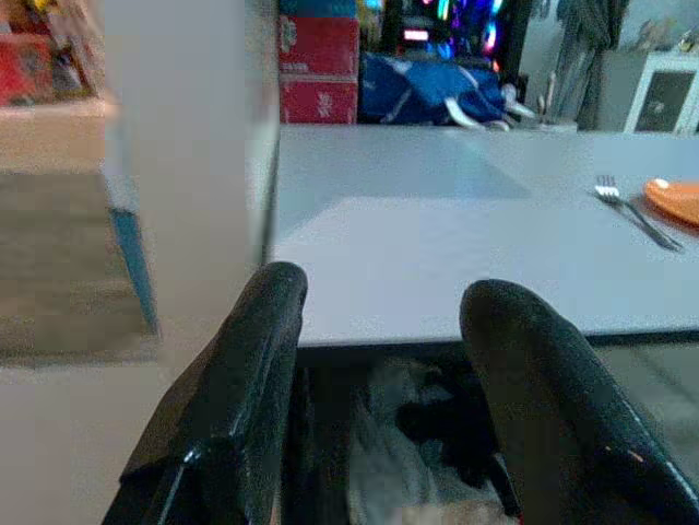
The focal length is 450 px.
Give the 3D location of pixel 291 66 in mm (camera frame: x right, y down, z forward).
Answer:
(-123, -385, 871)

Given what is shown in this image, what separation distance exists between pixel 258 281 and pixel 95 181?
0.973 ft

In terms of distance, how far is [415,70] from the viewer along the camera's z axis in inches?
38.89

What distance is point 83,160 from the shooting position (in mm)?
327

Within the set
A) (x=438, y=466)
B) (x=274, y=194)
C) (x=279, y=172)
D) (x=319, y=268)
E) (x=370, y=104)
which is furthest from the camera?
(x=370, y=104)

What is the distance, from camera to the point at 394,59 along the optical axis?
0.993 metres

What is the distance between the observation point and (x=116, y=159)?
322 millimetres

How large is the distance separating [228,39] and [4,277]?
261 millimetres

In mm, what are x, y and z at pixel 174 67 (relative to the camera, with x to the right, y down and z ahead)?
(-122, -132, 300)

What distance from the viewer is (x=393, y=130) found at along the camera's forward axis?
0.896 m

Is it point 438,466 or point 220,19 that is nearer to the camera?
point 220,19

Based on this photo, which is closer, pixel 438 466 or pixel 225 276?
pixel 225 276

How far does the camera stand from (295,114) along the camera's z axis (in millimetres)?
906

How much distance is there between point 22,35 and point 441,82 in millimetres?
768

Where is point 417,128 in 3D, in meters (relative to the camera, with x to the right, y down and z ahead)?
(0.133, -0.279, 0.927)

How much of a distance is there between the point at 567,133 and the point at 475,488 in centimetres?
73.1

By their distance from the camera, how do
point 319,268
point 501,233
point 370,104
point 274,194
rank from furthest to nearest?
point 370,104 > point 274,194 > point 501,233 > point 319,268

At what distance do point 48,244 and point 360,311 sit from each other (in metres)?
0.250

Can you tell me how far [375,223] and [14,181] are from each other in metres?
0.303

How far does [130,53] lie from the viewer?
29.2 cm

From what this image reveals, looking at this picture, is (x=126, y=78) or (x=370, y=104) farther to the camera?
(x=370, y=104)

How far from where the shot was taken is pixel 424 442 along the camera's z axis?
0.756 meters

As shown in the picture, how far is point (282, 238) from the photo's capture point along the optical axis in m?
0.411
